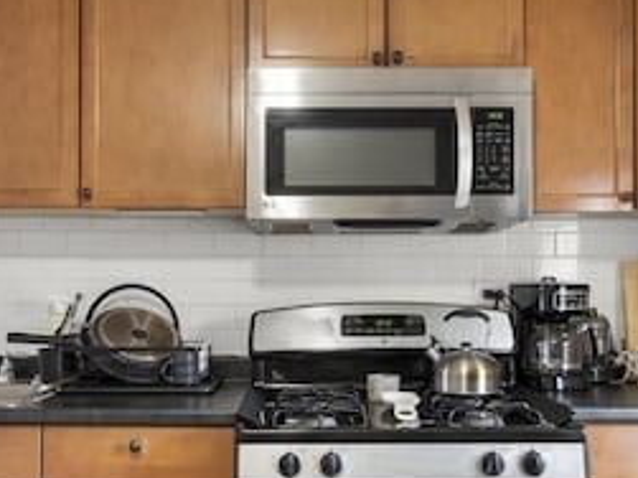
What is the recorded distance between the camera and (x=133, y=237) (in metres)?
3.01

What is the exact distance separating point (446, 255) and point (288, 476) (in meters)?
1.20

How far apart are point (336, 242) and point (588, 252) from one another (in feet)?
2.76

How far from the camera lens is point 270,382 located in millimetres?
2736

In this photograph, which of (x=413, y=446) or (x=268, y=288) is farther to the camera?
(x=268, y=288)

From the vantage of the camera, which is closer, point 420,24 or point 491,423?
point 491,423

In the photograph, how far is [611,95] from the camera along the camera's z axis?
2.72 m

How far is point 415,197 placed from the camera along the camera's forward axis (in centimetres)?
262

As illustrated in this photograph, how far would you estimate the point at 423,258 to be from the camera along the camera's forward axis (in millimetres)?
3017

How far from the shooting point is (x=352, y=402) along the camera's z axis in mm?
2328

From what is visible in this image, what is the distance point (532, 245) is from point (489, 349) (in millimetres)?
463

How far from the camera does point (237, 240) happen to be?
9.90ft

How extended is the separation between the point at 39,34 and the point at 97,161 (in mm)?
410

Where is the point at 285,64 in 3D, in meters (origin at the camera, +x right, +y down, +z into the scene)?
(-0.10, -0.51, 2.70)

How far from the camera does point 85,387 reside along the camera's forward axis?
8.85 feet

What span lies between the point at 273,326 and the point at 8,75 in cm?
107

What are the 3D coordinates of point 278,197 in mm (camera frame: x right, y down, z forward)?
(-118, -118, 2614)

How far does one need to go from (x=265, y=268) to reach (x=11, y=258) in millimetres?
843

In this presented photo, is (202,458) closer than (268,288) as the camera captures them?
Yes

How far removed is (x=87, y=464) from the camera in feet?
7.42

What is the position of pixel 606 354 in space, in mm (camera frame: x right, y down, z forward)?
(906, 368, 2857)
